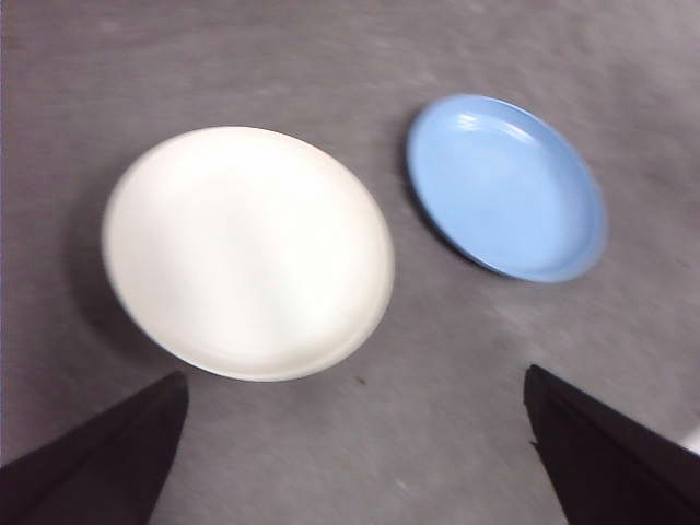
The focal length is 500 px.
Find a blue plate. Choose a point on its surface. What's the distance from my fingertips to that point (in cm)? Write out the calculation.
Where the fingertips would meet: pixel (362, 382), depth ~ 12.3 cm
Blue plate: pixel (501, 183), depth ~ 49.5 cm
Forward = object depth - fingertip depth = 49.5 - 12.3 = 37.2 cm
Right of the fingertips ~ 14.1 cm
Down from the fingertips ~ -10.9 cm
Total distance = sqrt(forward**2 + right**2 + down**2) = sqrt(37.2**2 + 14.1**2 + (-10.9)**2) = 41.2 cm
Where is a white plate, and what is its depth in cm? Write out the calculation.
Position in the image: (248, 252)
Opposite edges: (105, 218), (391, 289)
Apparent span = sqrt((391 - 105)**2 + (289 - 218)**2) = 295 px
Real span ~ 21.2 cm
Distance = focal length * real span / apparent span = 500 * 21.2 / 295 = 35.9 cm
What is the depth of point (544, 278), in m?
0.44
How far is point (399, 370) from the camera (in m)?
0.38
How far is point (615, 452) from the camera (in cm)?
8.5
